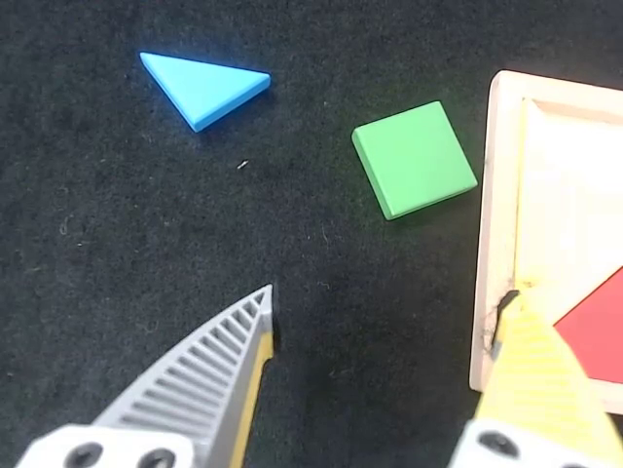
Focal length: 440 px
Jaw opening for the green square at <415, 159>, in cm?
3.6 cm
Where along the depth axis is the green square at <415, 159>, counting from the camera, in cm?
16.1 cm
